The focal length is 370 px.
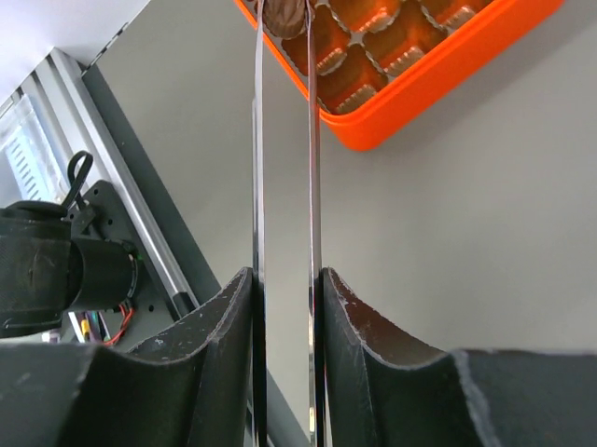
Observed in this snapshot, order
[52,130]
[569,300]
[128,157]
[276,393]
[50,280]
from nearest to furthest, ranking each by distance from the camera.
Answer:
1. [569,300]
2. [50,280]
3. [276,393]
4. [128,157]
5. [52,130]

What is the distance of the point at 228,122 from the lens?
332mm

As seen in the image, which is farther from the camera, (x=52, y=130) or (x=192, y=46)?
(x=52, y=130)

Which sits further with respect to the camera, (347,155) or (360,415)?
(347,155)

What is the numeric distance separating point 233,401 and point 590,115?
26.6 cm

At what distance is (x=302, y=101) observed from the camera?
0.306 meters

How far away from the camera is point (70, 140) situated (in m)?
0.412

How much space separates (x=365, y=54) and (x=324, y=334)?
0.646ft

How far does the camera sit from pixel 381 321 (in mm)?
92

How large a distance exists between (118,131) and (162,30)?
0.117m

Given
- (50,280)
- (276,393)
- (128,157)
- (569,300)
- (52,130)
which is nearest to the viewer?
(569,300)

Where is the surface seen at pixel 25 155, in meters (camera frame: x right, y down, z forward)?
(-0.330, -0.086, 0.437)

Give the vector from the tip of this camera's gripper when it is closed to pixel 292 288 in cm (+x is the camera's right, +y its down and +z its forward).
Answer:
(-0.1, 2.8, 13.8)

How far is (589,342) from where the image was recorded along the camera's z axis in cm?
21.1

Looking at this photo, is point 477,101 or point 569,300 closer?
point 569,300

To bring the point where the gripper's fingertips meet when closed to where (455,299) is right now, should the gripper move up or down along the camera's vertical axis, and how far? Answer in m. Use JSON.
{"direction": "down", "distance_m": 0.028}

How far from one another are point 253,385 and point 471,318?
0.562 feet

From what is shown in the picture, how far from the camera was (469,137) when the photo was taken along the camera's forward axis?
0.252 metres

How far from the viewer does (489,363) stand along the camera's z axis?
0.110ft

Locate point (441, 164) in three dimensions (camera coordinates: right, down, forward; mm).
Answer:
(101, -44, 256)

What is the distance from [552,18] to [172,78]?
323mm

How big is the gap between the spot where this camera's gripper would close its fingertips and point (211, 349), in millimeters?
81

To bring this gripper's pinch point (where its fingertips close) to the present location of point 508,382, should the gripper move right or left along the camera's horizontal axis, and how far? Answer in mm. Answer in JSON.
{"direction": "right", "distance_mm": 23}

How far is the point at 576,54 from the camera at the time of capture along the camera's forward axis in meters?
0.233

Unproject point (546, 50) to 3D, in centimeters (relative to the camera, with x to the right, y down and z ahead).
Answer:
(16.5, -11.7, 24.0)

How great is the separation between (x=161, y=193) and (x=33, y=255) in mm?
139

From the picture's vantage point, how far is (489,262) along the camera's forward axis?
236 millimetres
